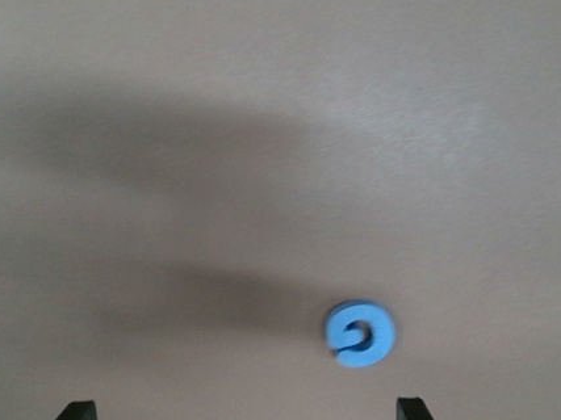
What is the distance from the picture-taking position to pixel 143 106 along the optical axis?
231mm

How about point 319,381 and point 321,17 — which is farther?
point 319,381

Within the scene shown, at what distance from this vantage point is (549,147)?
9.16 inches

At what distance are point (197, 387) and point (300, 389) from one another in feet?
0.168

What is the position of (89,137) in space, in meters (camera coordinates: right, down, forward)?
(-0.087, -0.033, 0.233)

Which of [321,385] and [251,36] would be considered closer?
[251,36]

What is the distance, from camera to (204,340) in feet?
0.812

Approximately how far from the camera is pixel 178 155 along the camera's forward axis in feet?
0.768

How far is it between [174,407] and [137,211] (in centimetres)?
10.1

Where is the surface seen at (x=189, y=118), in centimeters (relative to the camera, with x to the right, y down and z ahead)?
(-4.1, -4.1, 23.1)

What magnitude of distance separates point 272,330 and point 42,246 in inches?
4.61

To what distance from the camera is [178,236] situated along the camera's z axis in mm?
240

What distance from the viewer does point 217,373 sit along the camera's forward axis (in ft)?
0.821

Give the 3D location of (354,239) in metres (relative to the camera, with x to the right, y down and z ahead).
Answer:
(0.035, 0.014, 0.240)

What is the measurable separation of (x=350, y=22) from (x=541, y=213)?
0.411 feet

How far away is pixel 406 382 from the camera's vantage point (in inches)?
9.87

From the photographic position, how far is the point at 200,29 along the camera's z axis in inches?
8.87

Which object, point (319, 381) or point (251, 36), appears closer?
point (251, 36)

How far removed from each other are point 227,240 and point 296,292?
41mm

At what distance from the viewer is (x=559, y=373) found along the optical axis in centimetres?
24.9

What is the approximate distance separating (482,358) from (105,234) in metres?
0.193
